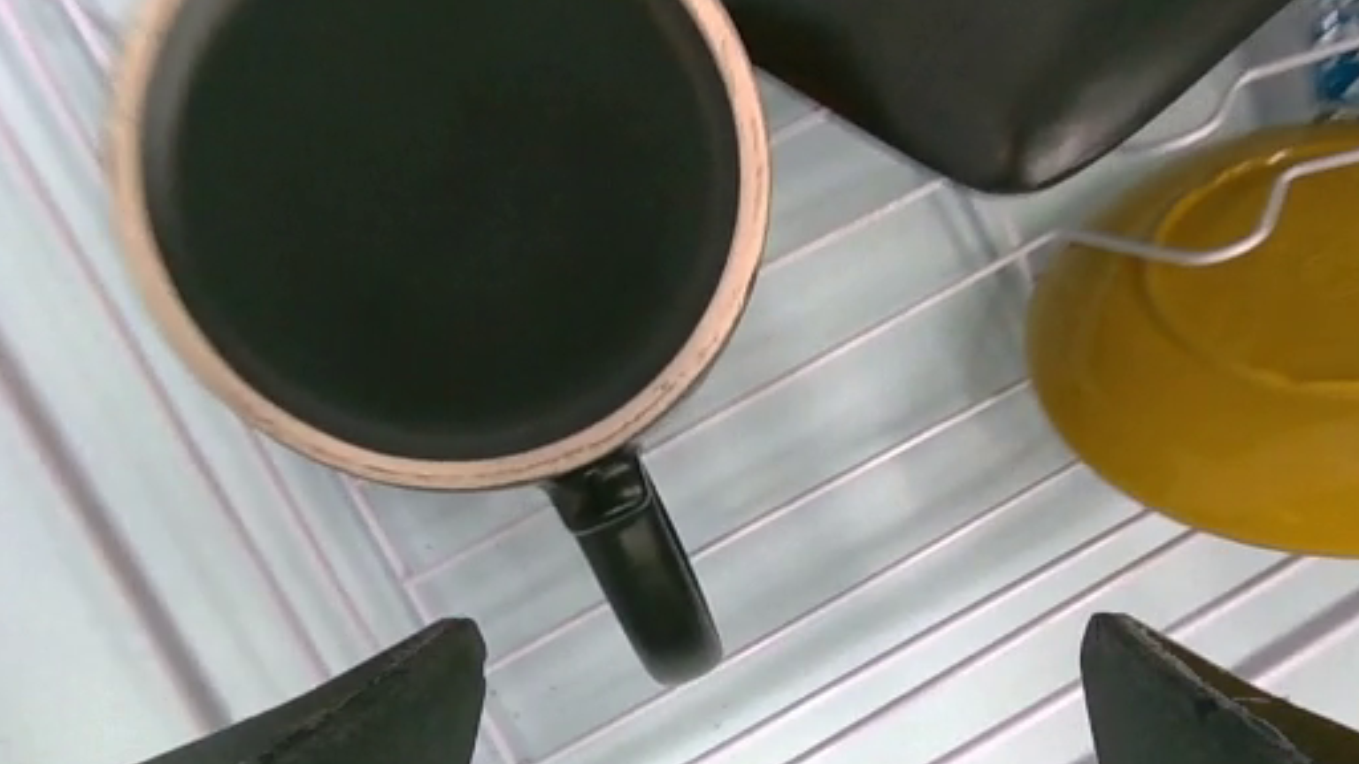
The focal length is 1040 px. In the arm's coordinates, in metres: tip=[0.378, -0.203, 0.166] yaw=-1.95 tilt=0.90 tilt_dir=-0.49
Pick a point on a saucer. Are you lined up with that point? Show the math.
Saucer: pixel (1344, 335)
Going straight down, the gripper lands at: (718, 581)
Offset right in the image ≈ 0.135 m
Offset up in the image ≈ 0.058 m
Image right, in the arm's axes = (cos(yaw), sin(yaw)) = (cos(-1.95), sin(-1.95)) = (-0.370, -0.929)
Image up, in the arm's axes = (-sin(yaw), cos(yaw)) = (0.929, -0.370)
Move = offset right × image right + offset up × image up = 0.135 × (-0.370, -0.929) + 0.058 × (0.929, -0.370) = (0.004, -0.147) m
Target = tip + move = (0.378, -0.203) + (0.004, -0.147) = (0.382, -0.350) m
Length of the move = √(0.004² + (-0.147)²) = 0.147 m
Lined up (within 0.02 m)? 0.147 ≥ 0.02, so no
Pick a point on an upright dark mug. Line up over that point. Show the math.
Upright dark mug: pixel (439, 163)
Going straight down, the gripper lands at: (718, 581)
Offset right in the image ≈ -0.053 m
Offset up in the image ≈ 0.077 m
Image right, in the arm's axes = (cos(yaw), sin(yaw)) = (cos(-1.95), sin(-1.95)) = (-0.370, -0.929)
Image up, in the arm's axes = (-sin(yaw), cos(yaw)) = (0.929, -0.370)
Move = offset right × image right + offset up × image up = -0.053 × (-0.370, -0.929) + 0.077 × (0.929, -0.370) = (0.091, 0.021) m
Target = tip + move = (0.378, -0.203) + (0.091, 0.021) = (0.469, -0.182) m
Length of the move = √(0.091² + 0.021²) = 0.093 m
Lined up already (within 0.02 m)? 0.093 ≥ 0.02, so no
